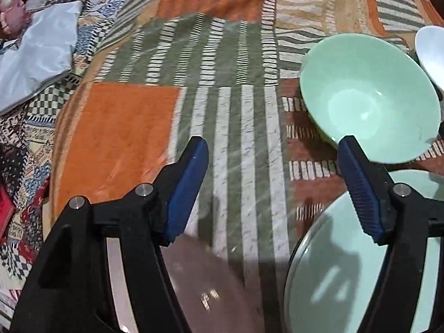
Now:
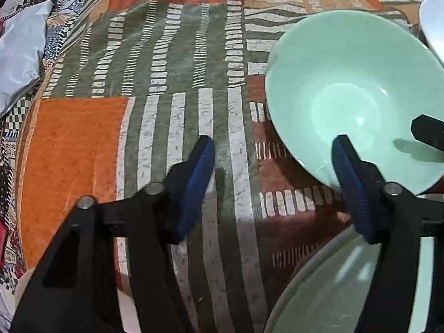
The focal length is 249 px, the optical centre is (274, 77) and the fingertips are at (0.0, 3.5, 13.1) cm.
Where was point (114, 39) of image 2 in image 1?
[165, 40]
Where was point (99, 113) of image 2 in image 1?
[153, 97]
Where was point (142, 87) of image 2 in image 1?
[193, 80]
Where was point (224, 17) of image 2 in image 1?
[259, 33]
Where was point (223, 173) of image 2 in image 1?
[260, 146]
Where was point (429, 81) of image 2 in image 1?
[420, 93]
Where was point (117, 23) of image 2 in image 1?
[169, 28]
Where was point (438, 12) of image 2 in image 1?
[431, 40]
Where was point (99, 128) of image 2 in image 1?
[153, 109]
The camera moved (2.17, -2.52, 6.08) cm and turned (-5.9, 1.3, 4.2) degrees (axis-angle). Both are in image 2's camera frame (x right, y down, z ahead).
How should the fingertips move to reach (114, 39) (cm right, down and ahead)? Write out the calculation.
Same point in image 1: (165, 40)
Lens distortion: too large to triangulate
Estimated depth ~ 22.2 cm
Right of the camera ~ -16.9 cm
Down from the camera ~ -4.1 cm
Offset = (right, down, depth) - fingertips = (-16.9, -4.1, 22.2) - (0.0, 3.5, 13.1) = (-16.9, -7.6, 9.1) cm
Between the fingers? no
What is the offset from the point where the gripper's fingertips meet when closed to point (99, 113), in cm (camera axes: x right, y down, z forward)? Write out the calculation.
Same point in image 1: (153, 97)
Lens distortion: too large to triangulate
Estimated depth ~ 17.5 cm
Right of the camera ~ -15.2 cm
Down from the camera ~ 3.1 cm
Offset = (right, down, depth) - fingertips = (-15.2, 3.1, 17.5) - (0.0, 3.5, 13.1) = (-15.2, -0.4, 4.4) cm
Between the fingers? no
